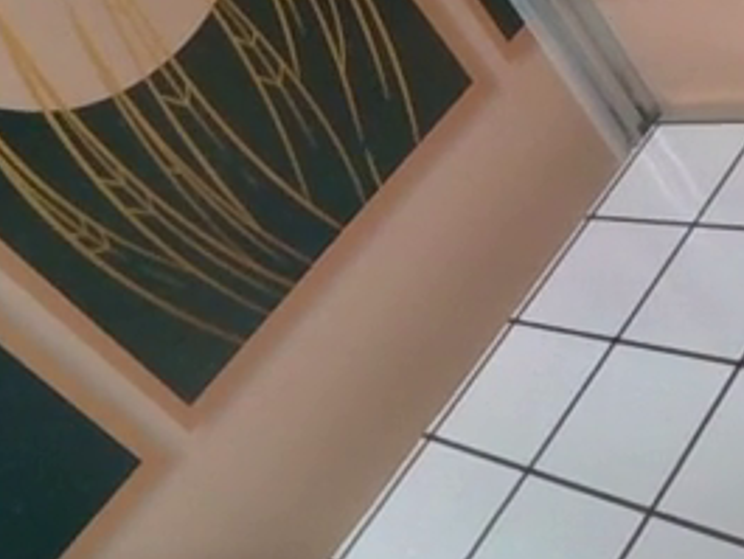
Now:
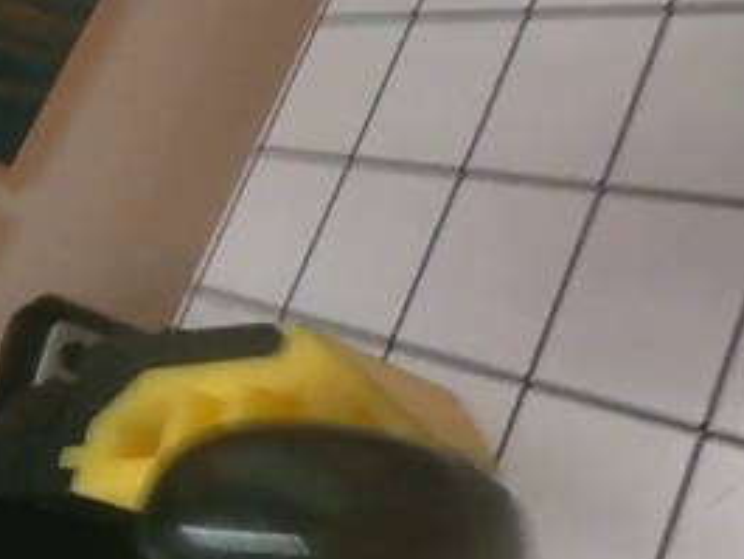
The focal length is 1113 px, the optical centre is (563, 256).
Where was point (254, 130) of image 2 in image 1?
[428, 417]
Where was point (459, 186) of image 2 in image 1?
[645, 526]
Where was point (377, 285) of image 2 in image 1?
out of view
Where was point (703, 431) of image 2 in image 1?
out of view
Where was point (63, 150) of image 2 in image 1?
[243, 398]
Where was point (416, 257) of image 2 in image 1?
out of view
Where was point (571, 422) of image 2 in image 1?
out of view
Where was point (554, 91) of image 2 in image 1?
out of view
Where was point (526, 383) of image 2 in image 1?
out of view
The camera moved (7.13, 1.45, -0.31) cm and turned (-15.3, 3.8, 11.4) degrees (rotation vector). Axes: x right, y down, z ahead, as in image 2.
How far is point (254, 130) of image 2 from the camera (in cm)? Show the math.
Same point in image 1: (428, 417)
Lens distortion: small
Corrected for the turn = (428, 417) rotated by (15.3, -3.8, -11.4) degrees = (359, 151)
Shift in x = 359 − 254 = 105 px
Pixels from centre = 359 − 563 = -204 px
Depth = (focal length × move right − pixels from centre × move ahead) ÷ shift = (1113 × 7.13 − (-204) × (-0.31)) ÷ 105 = (7935.69 − 63.24) ÷ 105 = 7872.45 ÷ 105 = 75.0 cm
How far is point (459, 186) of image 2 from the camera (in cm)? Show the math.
Same point in image 1: (645, 526)
Lens distortion: small
Corrected for the turn = (645, 526) rotated by (15.3, -3.8, -11.4) degrees = (591, 212)
Shift in x = 591 − 459 = 132 px
Pixels from centre = 591 − 563 = 28 px
Depth = (focal length × move right − pixels from centre × move ahead) ÷ shift = (1113 × 7.13 − 28 × (-0.31)) ÷ 132 = (7935.69 − (-8.68)) ÷ 132 = 7944.37 ÷ 132 = 60.2 cm
